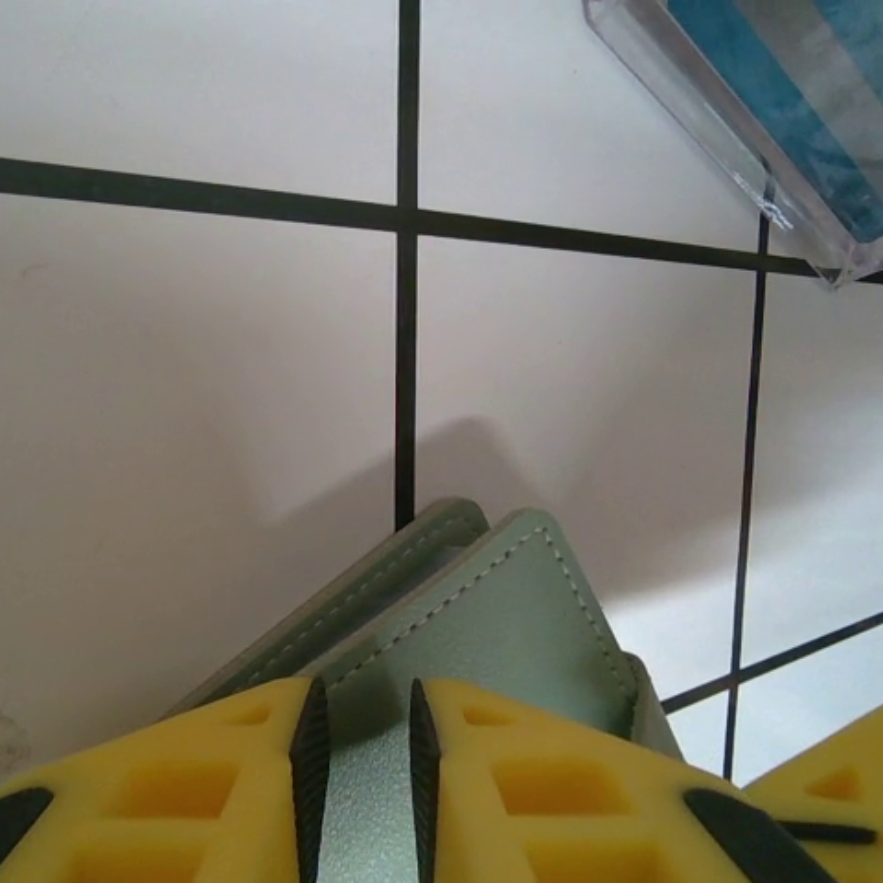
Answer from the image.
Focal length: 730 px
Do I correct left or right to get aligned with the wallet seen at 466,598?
From what I can see, right.
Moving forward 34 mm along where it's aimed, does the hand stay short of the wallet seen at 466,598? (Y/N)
N.
